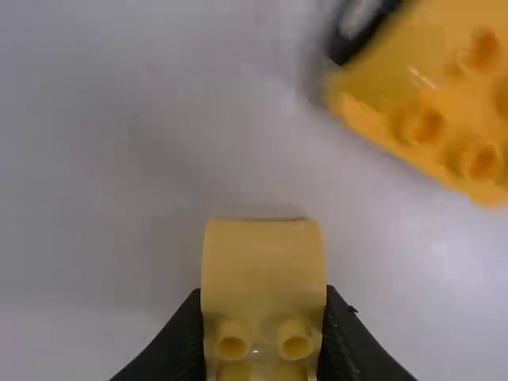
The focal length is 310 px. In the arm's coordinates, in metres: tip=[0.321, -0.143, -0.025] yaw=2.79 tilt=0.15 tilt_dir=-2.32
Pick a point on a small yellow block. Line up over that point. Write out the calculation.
Small yellow block: at (262, 270)
Spot straight below the gripper: (262, 306)
Offset right in the picture: about 0.000 m
Offset up in the picture: about 0.021 m
Picture right, in the arm's axes = (cos(yaw), sin(yaw)) = (cos(2.79), sin(2.79)) = (-0.939, 0.344)
Picture up, in the arm's axes = (-sin(yaw), cos(yaw)) = (-0.344, -0.939)
Move = offset right * picture right + offset up * picture up = 0.000 * (-0.939, 0.344) + 0.021 * (-0.344, -0.939) = (-0.007, -0.020) m
New position = tip + move = (0.321, -0.143) + (-0.007, -0.020) = (0.314, -0.163) m
Distance to move = sqrt((-0.007)^2 + (-0.020)^2) = 0.021 m
Lined up before moving (within 0.02 m)? 0.021 >= 0.02, so no
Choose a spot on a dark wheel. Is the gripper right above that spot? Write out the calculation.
Dark wheel: at (361, 28)
Spot straight below the gripper: (262, 306)
Offset right in the picture: about 0.020 m
Offset up in the picture: about 0.074 m
Picture right, in the arm's axes = (cos(yaw), sin(yaw)) = (cos(2.79), sin(2.79)) = (-0.939, 0.344)
Picture up, in the arm's axes = (-sin(yaw), cos(yaw)) = (-0.344, -0.939)
Move = offset right * picture right + offset up * picture up = 0.020 * (-0.939, 0.344) + 0.074 * (-0.344, -0.939) = (-0.044, -0.063) m
New position = tip + move = (0.321, -0.143) + (-0.044, -0.063) = (0.277, -0.206) m
Distance to move = sqrt((-0.044)^2 + (-0.063)^2) = 0.077 m
Lined up (within 0.02 m)? 0.077 >= 0.02, so no
